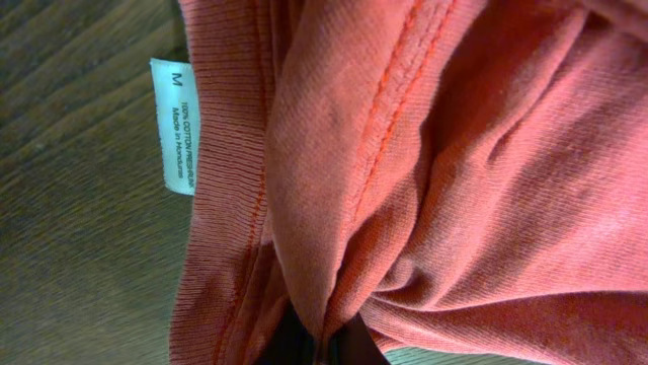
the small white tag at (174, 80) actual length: 0.03 m
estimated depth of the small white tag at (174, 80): 0.08 m
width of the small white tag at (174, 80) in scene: 0.01 m
